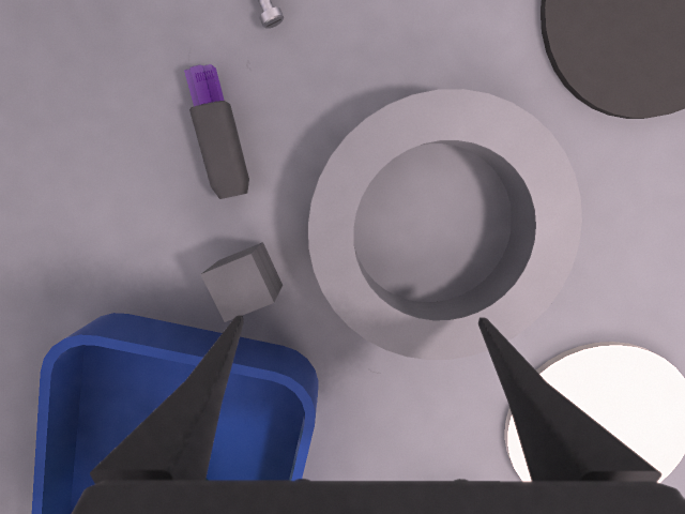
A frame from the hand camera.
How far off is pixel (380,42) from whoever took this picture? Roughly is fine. It's 0.17 metres away.
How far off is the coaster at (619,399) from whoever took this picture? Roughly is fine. It's 0.20 metres away.
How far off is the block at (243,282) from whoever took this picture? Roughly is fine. It's 0.17 metres away.
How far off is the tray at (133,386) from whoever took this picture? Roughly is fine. It's 0.20 metres away.
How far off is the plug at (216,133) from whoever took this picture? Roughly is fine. It's 0.17 metres away.
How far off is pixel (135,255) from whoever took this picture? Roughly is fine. It's 0.19 metres away.
